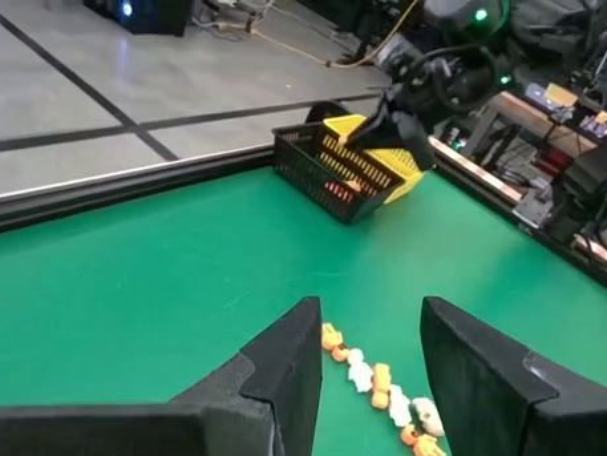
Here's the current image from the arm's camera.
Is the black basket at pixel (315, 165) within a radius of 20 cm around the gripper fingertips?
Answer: No.
